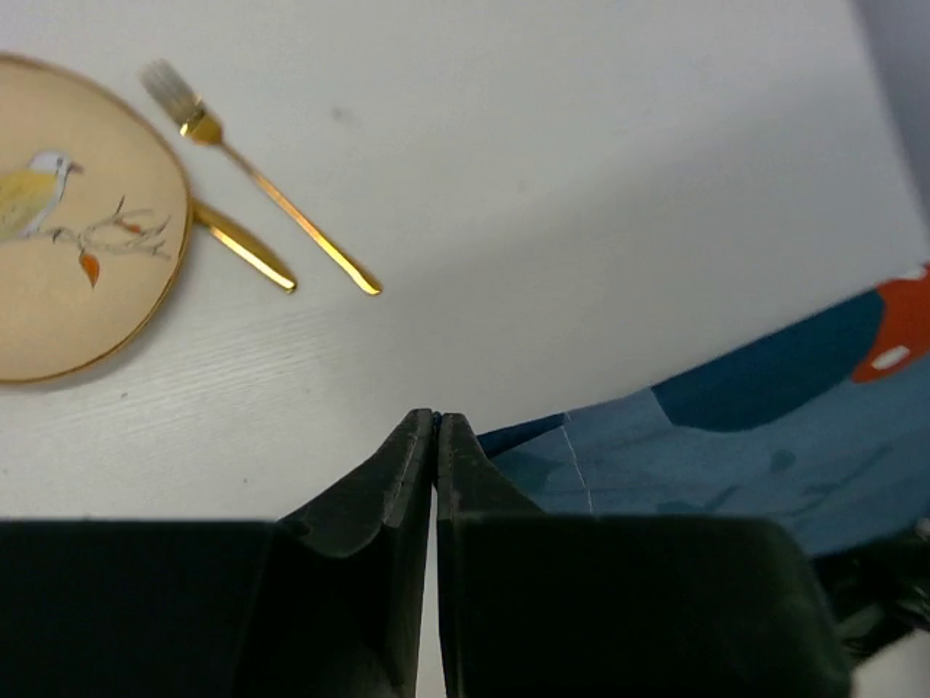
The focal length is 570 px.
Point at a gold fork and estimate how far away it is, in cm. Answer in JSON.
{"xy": [166, 86], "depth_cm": 38.5}
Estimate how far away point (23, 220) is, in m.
0.345
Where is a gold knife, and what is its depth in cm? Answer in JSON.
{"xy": [227, 231], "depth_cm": 38.5}
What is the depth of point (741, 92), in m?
0.557
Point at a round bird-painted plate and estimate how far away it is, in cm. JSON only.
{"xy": [95, 195], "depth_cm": 35.7}
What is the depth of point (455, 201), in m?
0.443
